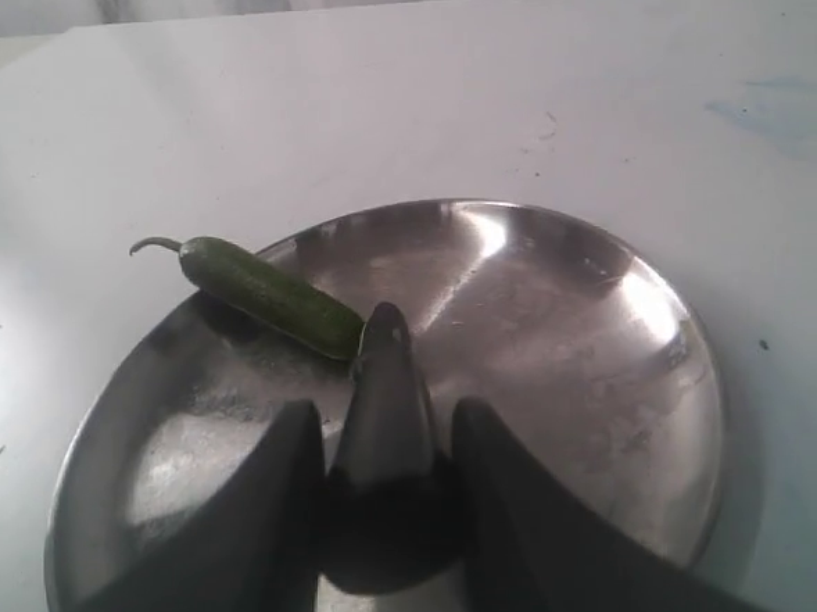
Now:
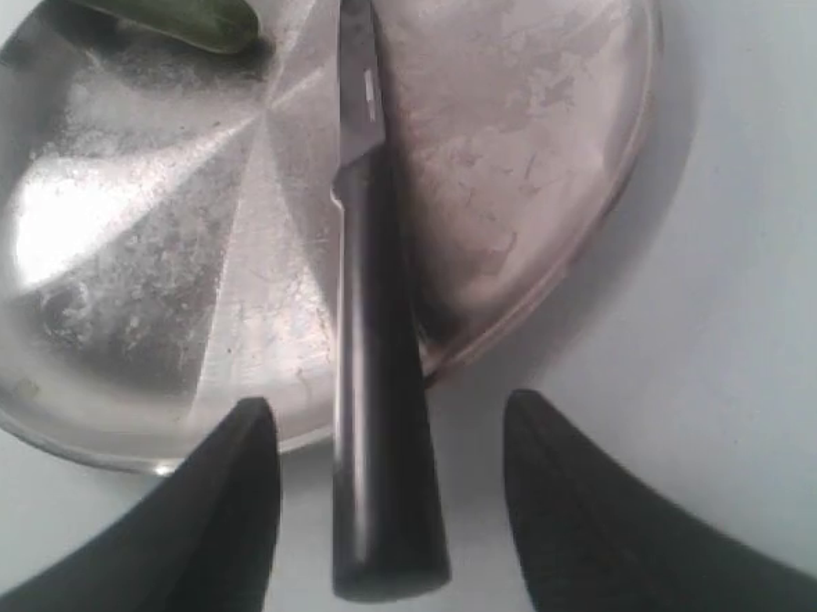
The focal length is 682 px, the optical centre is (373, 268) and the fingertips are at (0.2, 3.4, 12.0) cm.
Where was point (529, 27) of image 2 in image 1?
[608, 376]
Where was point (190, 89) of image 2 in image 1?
[306, 386]
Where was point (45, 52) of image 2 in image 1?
[187, 336]
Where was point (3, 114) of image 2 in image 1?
[141, 390]
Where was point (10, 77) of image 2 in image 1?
[154, 358]
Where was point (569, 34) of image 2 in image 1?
[644, 389]
